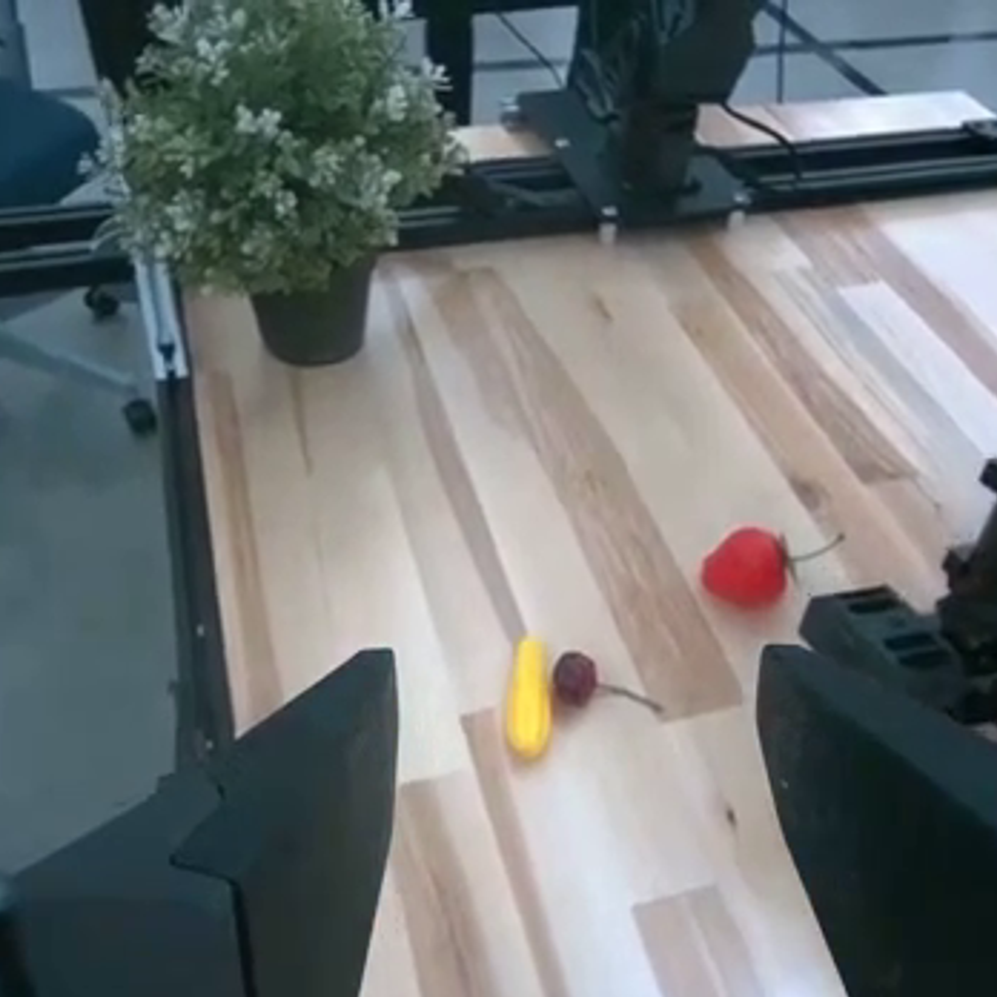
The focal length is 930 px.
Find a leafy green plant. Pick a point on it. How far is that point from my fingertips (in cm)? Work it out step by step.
Where the fingertips would meet: at (582, 680), depth ≈ 10.9 cm
Leafy green plant: at (276, 138), depth ≈ 42.9 cm
Forward = object depth − fingertip depth = 42.9 − 10.9 = 32.0 cm
Right of the fingertips ≈ -11.1 cm
Down from the fingertips ≈ -19.6 cm
Total distance = √(forward² + right² + down²) = √(32.0² + (-11.1)² + (-19.6)²) = 39.1 cm
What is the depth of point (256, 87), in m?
0.429
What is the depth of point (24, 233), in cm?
63.1
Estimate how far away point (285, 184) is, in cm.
44.6
